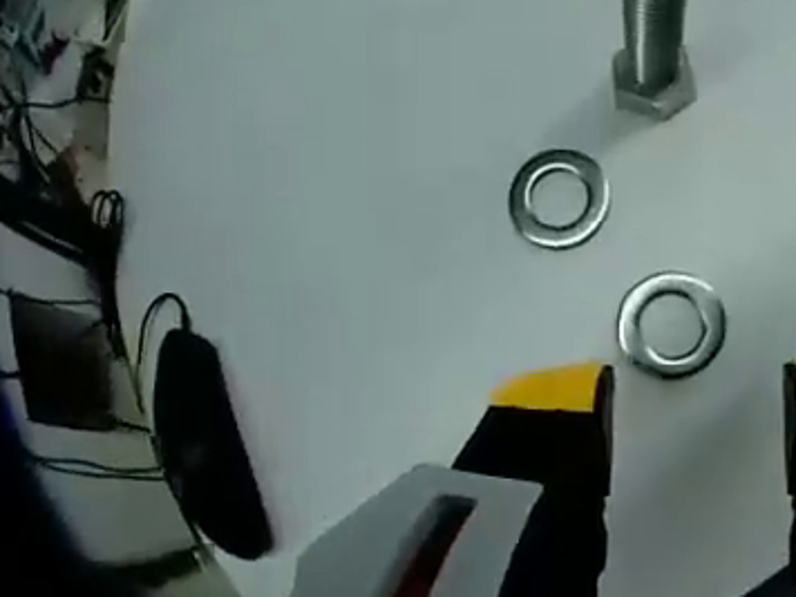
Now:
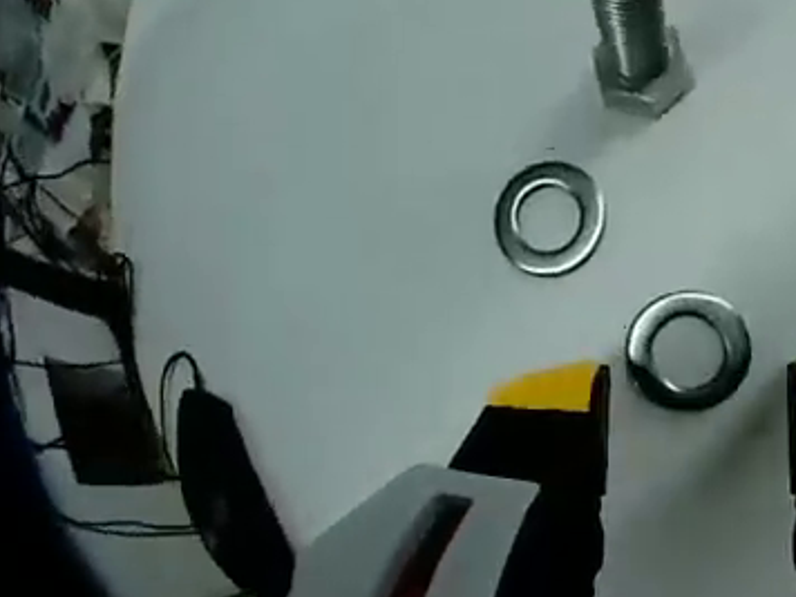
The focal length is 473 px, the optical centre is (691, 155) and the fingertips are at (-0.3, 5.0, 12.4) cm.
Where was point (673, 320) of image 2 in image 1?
[660, 297]
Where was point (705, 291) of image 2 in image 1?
[690, 274]
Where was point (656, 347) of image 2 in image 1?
[643, 320]
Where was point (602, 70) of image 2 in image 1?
[619, 74]
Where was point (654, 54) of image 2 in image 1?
[667, 67]
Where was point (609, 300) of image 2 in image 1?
[608, 280]
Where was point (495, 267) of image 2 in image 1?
[504, 237]
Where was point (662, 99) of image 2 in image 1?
[669, 106]
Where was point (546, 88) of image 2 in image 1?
[565, 87]
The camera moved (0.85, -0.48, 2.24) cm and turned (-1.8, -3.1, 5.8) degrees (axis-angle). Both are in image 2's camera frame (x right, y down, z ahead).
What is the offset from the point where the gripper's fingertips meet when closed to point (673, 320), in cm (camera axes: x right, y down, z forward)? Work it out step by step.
Same point in image 1: (660, 297)
Lens distortion: small
With the camera's turn undone = (660, 297) rotated by (1.8, 3.1, -5.8) degrees = (699, 282)
Parallax in y = 282 - 320 = -38 px
Pixels from centre = 282 - 155 = 127 px
Depth = (focal length · move down - pixels from centre · move ahead) / parallax = (473 · (-0.48) - 127 · 2.24) / (-38) = (-227.04 - 284.48) / (-38) = -511.52 / (-38) = 13.5 cm
Right of the camera ≈ -0.5 cm
Down from the camera ≈ 4.9 cm
Offset = (right, down, depth) - fingertips = (-0.5, 4.9, 13.5) - (-0.3, 5.0, 12.4) = (-0.2, -0.1, 1.1) cm
Would closing now pinch that exact spot? maybe
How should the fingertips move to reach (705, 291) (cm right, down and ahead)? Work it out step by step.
Same point in image 1: (690, 274)
Lens distortion: small
With the camera's turn undone = (690, 274) rotated by (1.8, 3.1, -5.8) degrees = (727, 257)
Parallax in y = 257 - 291 = -34 px
Pixels from centre = 257 - 155 = 102 px
Depth = (focal length · move down - pixels from centre · move ahead) / parallax = (473 · (-0.48) - 102 · 2.24) / (-34) = (-227.04 - 228.48) / (-34) = -455.52 / (-34) = 13.4 cm
Right of the camera = (x - centre x) · depth / focal length = (705 - 691) · 13.4 / 473 = 0.4 cm
Down from the camera = (y - centre y) · depth / focal length = (291 - 155) · 13.4 / 473 = 3.9 cm
Offset = (right, down, depth) - fingertips = (0.4, 3.9, 13.4) - (-0.3, 5.0, 12.4) = (0.7, -1.1, 1.0) cm
Would closing now pinch that exact spot? maybe
